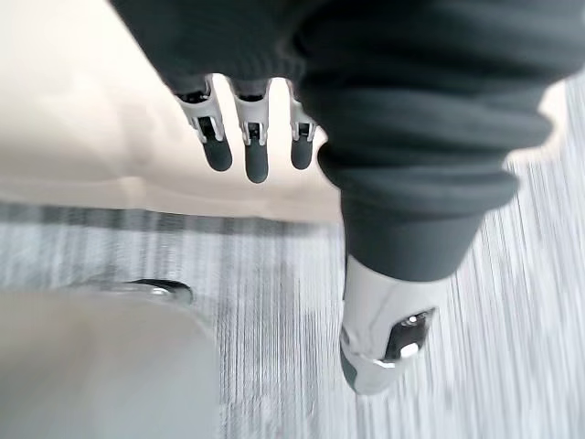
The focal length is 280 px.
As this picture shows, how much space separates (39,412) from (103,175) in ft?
0.624

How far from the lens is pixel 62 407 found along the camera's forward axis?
17.6 cm

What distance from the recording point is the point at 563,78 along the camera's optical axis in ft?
0.271

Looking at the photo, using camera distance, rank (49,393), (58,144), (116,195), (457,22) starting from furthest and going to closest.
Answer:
(116,195)
(58,144)
(49,393)
(457,22)

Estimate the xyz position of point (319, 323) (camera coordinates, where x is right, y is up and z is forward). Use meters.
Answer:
(0.044, -0.223, 0.642)

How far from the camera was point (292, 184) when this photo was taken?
0.325 metres

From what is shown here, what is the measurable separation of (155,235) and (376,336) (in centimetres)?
50.1

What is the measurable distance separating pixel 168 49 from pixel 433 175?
0.096 meters

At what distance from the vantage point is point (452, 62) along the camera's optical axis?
0.232 ft

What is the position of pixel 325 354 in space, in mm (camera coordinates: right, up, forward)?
(58, -292, 636)

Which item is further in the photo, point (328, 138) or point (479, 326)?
point (479, 326)

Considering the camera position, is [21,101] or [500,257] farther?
[500,257]

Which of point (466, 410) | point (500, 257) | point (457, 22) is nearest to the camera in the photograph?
point (457, 22)

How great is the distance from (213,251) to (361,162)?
0.528m

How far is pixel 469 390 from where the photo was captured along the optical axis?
0.787 meters

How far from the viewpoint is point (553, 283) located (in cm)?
103.9

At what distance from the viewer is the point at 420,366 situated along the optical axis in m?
0.736

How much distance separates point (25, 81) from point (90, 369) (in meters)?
0.203

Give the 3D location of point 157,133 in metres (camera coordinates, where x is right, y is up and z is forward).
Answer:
(-0.117, 0.076, 0.227)

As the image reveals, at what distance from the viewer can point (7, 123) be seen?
0.637ft

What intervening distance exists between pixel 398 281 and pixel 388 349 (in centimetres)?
6.5

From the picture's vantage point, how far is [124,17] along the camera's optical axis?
0.080 metres

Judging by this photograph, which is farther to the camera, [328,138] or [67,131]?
[67,131]
